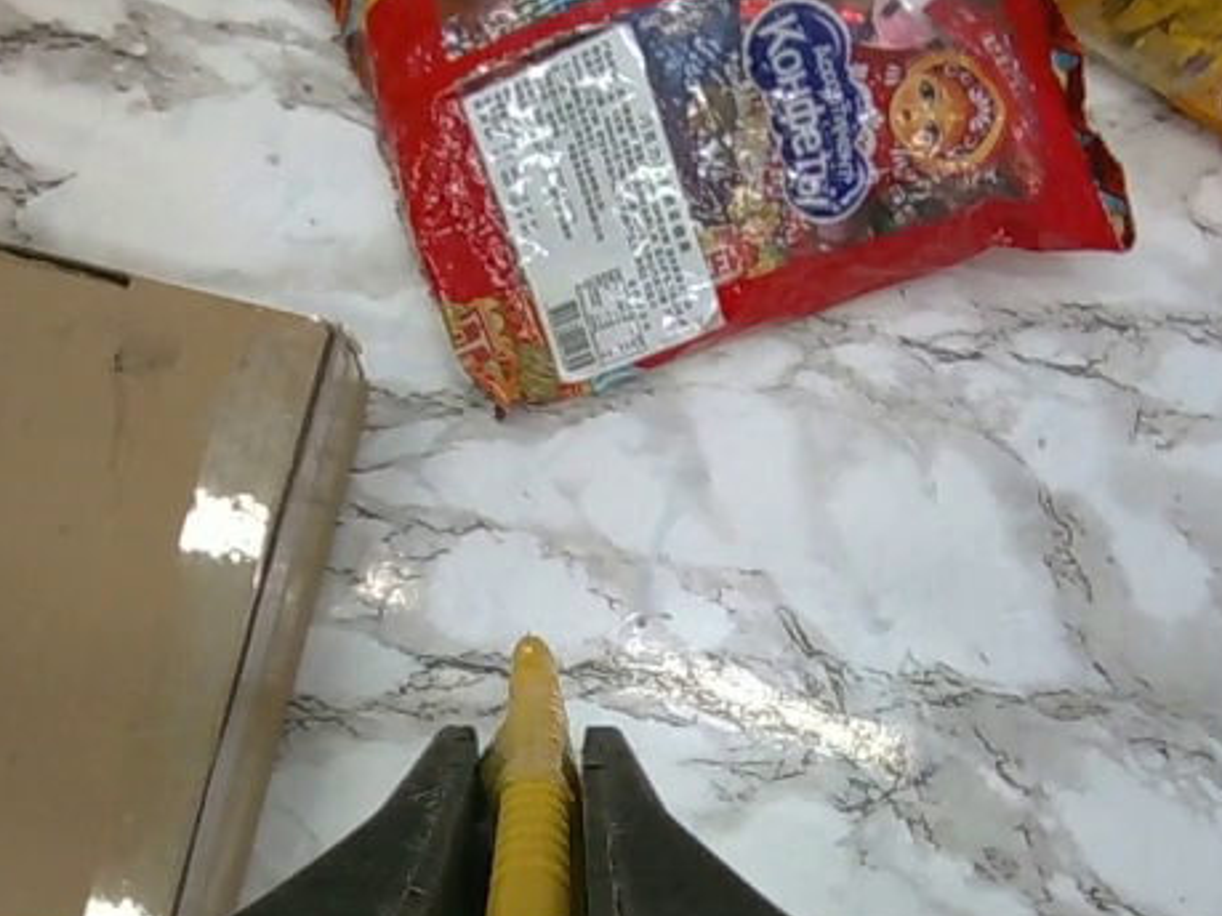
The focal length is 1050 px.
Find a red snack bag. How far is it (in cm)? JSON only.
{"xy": [650, 163], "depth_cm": 33.7}
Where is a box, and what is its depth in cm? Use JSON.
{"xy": [27, 488], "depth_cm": 30.2}
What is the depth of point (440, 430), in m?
0.370
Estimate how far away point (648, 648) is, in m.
0.366
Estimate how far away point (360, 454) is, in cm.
36.9
